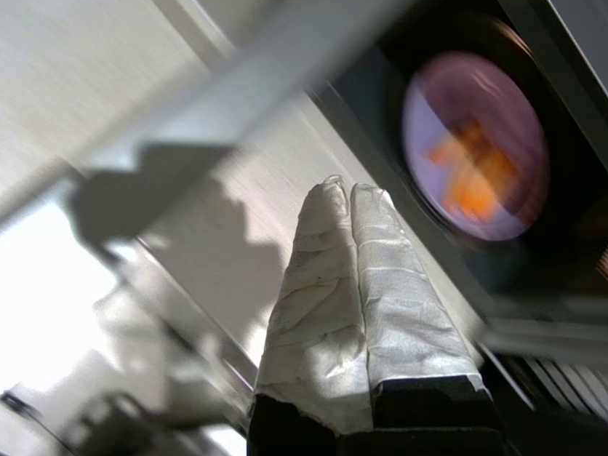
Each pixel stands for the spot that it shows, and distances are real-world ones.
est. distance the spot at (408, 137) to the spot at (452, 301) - 8 inches.
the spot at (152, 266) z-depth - 19 inches.
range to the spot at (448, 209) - 19 inches.
